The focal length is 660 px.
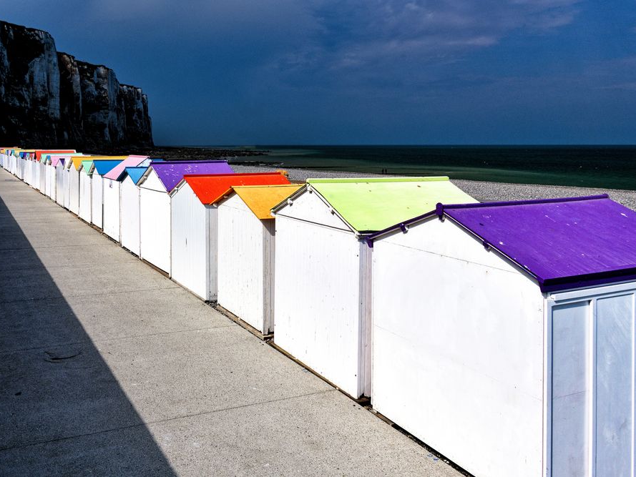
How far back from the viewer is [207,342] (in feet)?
29.0

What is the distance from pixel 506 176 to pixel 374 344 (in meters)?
66.4

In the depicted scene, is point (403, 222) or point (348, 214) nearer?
point (403, 222)

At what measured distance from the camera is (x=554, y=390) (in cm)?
444

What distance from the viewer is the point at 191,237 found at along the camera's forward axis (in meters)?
11.7

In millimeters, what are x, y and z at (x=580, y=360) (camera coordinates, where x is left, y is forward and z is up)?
(-1818, 4530, -847)

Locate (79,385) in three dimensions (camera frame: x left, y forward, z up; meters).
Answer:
(2.57, 7.14, -1.59)

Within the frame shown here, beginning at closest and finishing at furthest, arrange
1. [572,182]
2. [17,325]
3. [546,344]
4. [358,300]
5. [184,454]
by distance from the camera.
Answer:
[546,344] → [184,454] → [358,300] → [17,325] → [572,182]

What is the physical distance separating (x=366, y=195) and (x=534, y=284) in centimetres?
355

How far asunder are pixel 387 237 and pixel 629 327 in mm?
2310

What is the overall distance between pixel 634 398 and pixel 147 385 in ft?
15.9

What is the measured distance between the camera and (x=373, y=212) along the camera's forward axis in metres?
7.26

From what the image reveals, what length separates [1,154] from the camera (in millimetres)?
59015

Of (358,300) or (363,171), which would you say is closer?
(358,300)

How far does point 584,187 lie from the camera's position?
1874 inches

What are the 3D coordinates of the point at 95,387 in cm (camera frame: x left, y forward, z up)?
(238, 709, -160)

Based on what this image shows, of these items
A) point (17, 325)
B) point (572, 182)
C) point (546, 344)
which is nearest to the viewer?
point (546, 344)

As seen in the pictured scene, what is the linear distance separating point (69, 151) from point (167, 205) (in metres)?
25.8

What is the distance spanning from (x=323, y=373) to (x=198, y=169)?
830 cm

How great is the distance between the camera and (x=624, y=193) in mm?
39741

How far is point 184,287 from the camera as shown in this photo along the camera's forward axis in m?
12.3

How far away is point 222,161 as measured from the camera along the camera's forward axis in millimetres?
16086

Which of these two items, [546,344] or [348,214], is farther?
[348,214]
